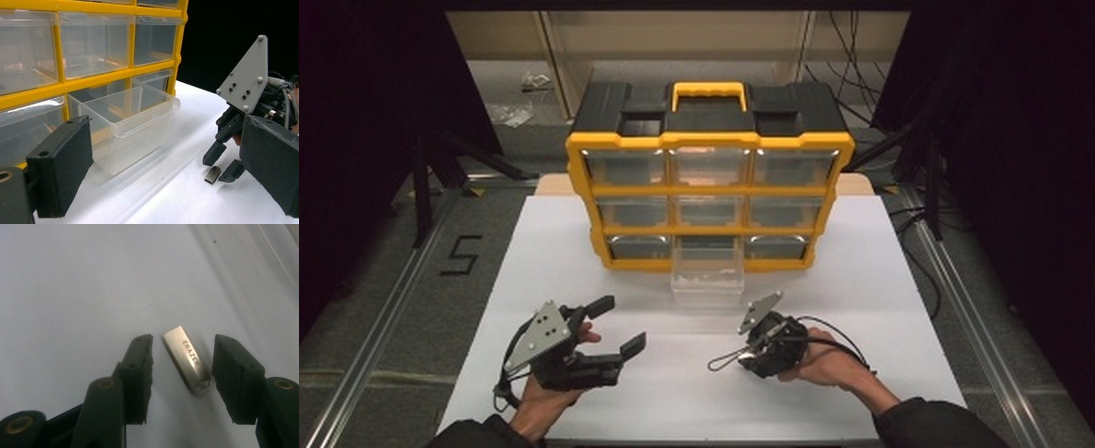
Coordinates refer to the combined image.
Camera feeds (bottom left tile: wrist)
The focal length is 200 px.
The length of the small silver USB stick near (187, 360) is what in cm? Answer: 3.9cm
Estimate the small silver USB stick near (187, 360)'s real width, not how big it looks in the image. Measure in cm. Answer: 1.4cm
